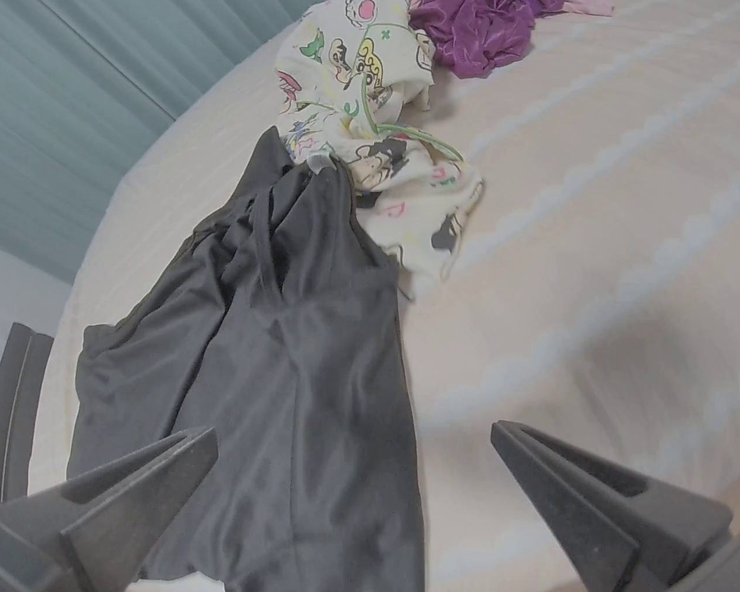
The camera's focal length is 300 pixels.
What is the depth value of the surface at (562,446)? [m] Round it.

about 0.07 meters

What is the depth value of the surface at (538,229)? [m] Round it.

about 0.17 meters

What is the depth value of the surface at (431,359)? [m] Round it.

about 0.17 meters

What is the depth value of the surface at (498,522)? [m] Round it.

about 0.12 meters

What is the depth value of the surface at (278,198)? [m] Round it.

about 0.22 meters

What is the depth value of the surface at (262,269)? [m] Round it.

about 0.22 meters

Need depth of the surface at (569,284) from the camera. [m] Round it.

about 0.15 meters

